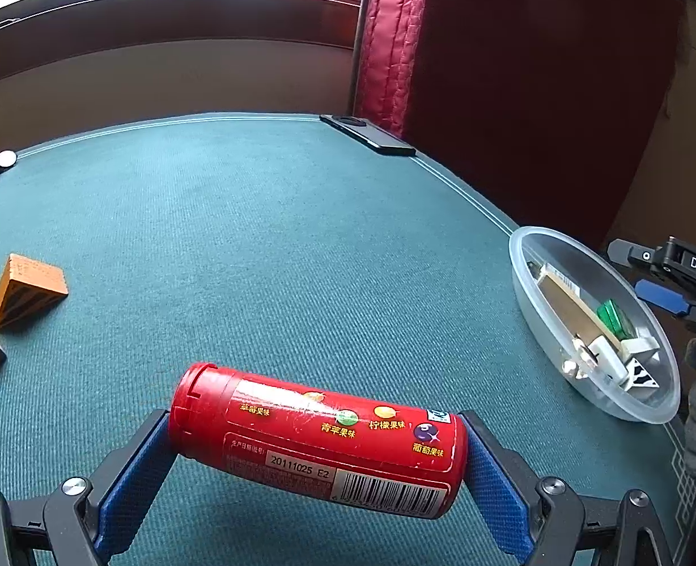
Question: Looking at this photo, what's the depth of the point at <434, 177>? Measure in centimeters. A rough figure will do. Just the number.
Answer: 43

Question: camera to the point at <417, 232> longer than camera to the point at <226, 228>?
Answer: yes

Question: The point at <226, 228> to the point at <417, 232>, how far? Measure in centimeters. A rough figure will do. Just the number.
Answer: 16

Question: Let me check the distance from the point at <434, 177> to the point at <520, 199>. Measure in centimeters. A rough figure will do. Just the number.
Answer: 54

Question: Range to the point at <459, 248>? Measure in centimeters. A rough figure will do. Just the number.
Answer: 30

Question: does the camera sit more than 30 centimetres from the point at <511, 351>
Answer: no

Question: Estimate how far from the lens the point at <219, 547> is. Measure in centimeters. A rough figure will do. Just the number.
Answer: 10

